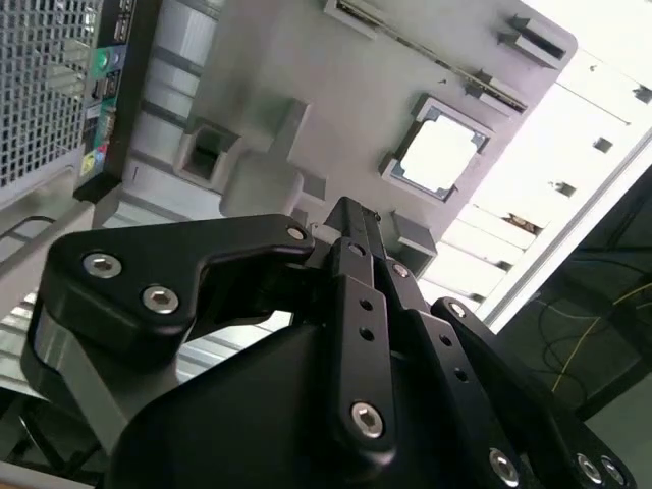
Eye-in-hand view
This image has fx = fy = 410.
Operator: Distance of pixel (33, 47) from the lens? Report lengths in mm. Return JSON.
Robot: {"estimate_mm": 174}
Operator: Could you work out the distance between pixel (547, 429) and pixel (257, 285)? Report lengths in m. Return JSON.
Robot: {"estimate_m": 0.076}
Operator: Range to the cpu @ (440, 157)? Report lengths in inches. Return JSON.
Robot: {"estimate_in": 11.1}
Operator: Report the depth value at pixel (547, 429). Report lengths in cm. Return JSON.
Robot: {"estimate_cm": 8.7}
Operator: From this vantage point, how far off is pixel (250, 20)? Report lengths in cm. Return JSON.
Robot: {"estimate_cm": 25.7}
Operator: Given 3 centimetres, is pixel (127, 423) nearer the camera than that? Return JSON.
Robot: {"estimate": false}
